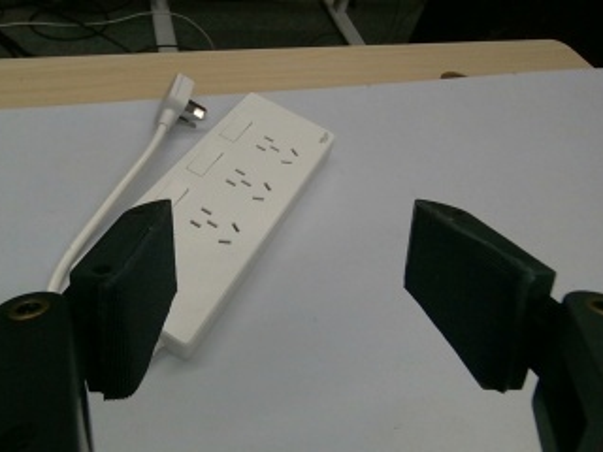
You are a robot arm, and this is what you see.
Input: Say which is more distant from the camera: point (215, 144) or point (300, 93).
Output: point (300, 93)
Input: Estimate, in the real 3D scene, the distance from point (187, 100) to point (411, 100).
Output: 237 millimeters
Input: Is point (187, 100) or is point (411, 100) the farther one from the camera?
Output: point (411, 100)
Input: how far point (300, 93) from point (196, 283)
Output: 242 millimeters
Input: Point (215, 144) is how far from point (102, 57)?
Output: 201 millimeters
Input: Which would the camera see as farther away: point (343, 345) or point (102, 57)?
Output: point (102, 57)
